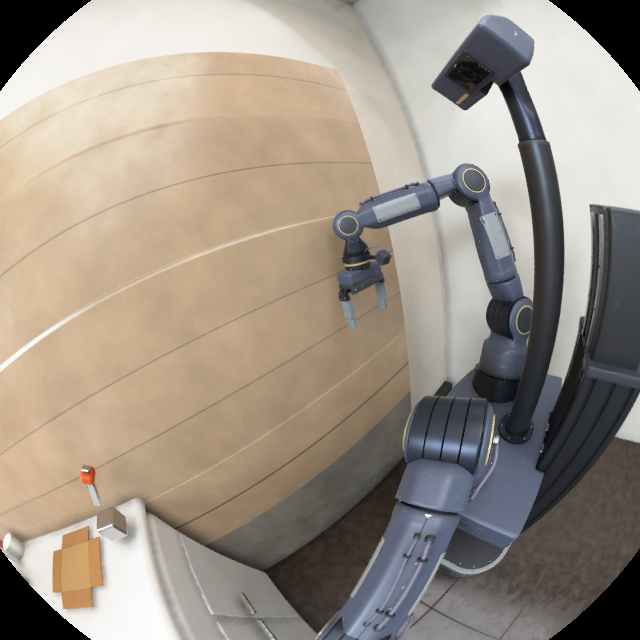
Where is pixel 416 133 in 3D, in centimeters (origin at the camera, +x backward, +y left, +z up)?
(-87.1, -49.0, 94.7)

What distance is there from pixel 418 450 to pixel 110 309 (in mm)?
531

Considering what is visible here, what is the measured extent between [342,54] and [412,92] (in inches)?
16.20

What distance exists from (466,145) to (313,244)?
0.936 m

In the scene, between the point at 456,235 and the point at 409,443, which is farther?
the point at 456,235

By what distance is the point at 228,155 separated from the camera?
388mm

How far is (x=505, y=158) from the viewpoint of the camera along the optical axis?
2.040ft

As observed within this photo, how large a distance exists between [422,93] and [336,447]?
63.51 inches

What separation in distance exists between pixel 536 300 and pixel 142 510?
887mm

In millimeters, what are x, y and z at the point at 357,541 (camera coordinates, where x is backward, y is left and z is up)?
(-709, -165, -974)

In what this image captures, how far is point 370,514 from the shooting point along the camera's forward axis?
2.711 ft

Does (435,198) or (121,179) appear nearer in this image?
(121,179)

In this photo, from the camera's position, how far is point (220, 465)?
477 millimetres

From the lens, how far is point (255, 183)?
1.440 ft

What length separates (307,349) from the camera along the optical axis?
0.589 metres

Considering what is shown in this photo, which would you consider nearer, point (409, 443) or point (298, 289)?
point (409, 443)

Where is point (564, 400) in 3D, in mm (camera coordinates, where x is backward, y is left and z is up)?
(-244, -439, -145)

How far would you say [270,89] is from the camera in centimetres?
39.3

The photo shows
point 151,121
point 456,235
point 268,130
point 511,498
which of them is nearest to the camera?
point 511,498

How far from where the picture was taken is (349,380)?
70.2 centimetres

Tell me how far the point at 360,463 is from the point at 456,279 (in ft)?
3.347

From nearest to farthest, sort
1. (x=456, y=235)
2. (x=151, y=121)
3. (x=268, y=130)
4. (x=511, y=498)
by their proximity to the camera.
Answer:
1. (x=511, y=498)
2. (x=151, y=121)
3. (x=268, y=130)
4. (x=456, y=235)

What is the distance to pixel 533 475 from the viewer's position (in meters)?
0.242
